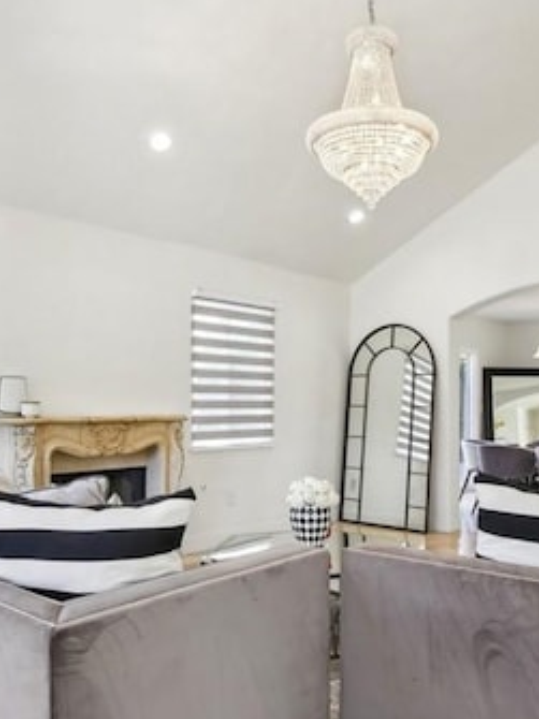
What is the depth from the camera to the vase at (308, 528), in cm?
356.7
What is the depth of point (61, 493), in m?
2.00
